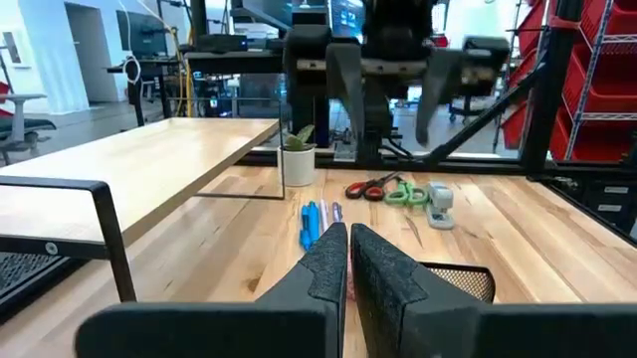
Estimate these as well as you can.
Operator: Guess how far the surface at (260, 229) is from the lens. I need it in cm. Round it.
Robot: 49 cm
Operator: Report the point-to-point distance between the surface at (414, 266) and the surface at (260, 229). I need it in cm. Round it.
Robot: 44 cm
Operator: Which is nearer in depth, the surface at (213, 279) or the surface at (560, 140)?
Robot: the surface at (213, 279)
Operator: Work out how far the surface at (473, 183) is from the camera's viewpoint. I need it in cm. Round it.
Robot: 68 cm
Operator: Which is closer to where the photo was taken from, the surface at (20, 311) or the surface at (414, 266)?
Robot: the surface at (414, 266)
